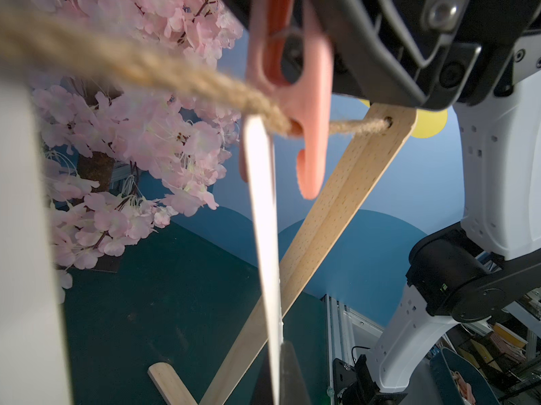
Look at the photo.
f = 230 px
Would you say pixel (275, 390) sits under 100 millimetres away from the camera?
Yes.
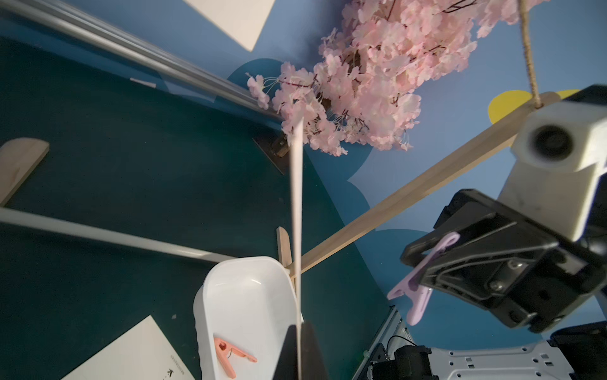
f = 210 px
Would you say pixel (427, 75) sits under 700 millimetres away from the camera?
Yes.
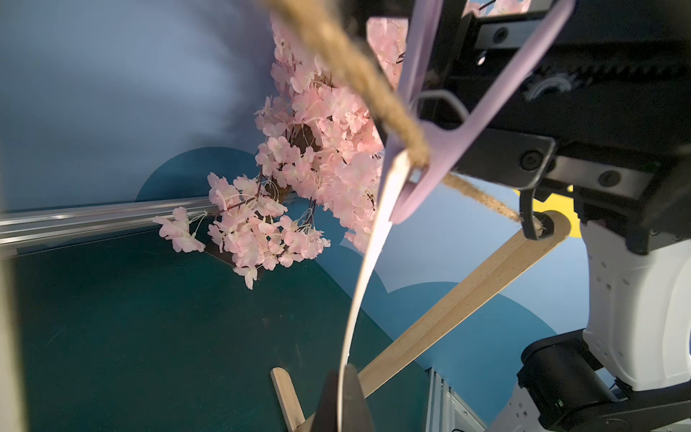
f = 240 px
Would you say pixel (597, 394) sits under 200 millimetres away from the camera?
No.
